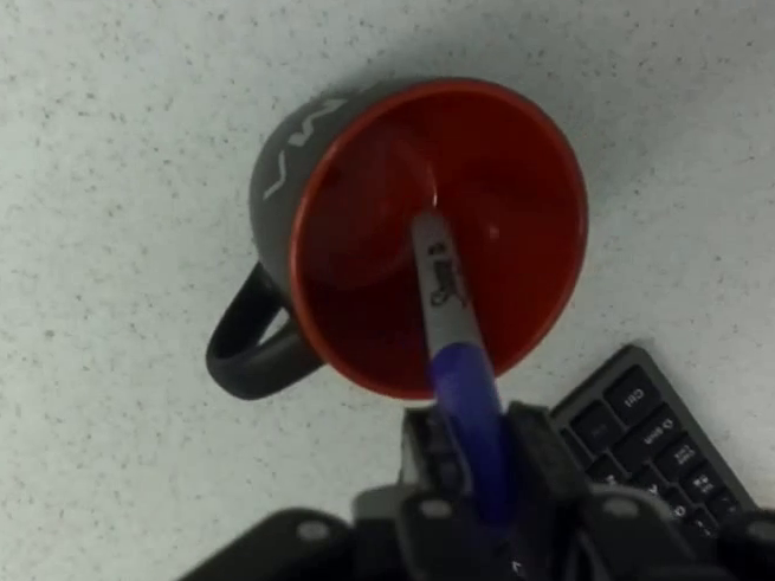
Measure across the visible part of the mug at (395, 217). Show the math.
Actual span ≈ 8.7 cm
Endpoints: (395, 81), (397, 397)
Span in pixels = √((397 - 395)² + (397 - 81)²) = 316 px
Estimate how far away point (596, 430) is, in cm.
37.7
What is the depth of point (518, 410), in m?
0.167
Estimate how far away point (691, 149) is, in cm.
35.3
